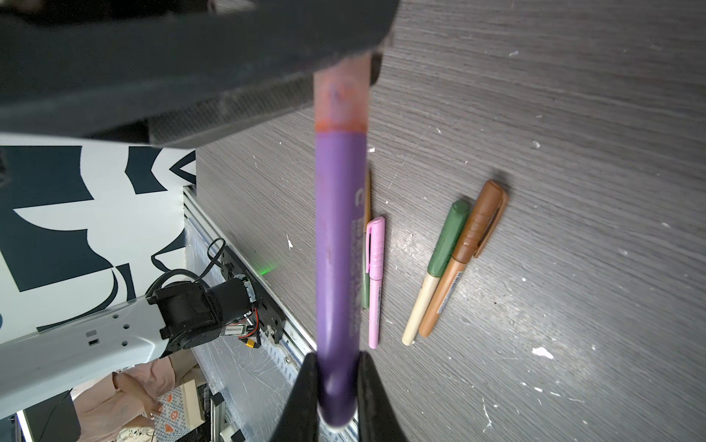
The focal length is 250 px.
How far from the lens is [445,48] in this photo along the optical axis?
177 mm

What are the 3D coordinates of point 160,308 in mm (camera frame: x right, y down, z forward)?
(-245, 108, 333)

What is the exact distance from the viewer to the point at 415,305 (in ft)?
0.728

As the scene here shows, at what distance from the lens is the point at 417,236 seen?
8.68 inches

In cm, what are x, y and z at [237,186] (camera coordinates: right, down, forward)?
(-18.4, -6.0, 43.6)

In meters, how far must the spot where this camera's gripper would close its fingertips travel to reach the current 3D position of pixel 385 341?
0.194

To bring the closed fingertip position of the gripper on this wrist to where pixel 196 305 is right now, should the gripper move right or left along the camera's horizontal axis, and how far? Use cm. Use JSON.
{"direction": "left", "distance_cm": 21.6}

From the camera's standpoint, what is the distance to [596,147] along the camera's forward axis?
136 mm

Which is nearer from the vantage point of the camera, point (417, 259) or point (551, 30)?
point (551, 30)

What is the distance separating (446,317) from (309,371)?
6.99 inches

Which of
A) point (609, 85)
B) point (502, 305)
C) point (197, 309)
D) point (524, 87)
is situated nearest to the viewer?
point (609, 85)

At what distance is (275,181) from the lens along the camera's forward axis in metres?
0.354

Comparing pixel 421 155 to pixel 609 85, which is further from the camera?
pixel 421 155

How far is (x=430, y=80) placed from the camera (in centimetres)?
18.8

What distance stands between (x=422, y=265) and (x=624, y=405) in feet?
0.459

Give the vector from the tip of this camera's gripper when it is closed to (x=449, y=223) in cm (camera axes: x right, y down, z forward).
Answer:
(8.0, -5.0, 8.9)

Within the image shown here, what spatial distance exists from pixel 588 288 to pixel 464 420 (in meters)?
0.154

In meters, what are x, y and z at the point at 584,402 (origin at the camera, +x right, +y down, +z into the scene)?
(0.160, 0.110, 0.162)

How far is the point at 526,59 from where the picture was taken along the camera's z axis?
149 mm

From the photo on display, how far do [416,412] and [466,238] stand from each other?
0.633 feet

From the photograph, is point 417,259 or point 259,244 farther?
point 259,244

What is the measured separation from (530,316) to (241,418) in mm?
732

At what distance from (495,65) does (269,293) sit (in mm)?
406

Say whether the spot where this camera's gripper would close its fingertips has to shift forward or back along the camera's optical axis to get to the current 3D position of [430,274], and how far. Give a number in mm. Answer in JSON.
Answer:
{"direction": "forward", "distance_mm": 110}

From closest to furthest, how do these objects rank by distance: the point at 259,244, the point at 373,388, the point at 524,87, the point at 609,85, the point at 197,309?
1. the point at 373,388
2. the point at 609,85
3. the point at 524,87
4. the point at 197,309
5. the point at 259,244

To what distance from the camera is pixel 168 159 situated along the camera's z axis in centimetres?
55.0

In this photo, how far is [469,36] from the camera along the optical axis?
0.546 feet
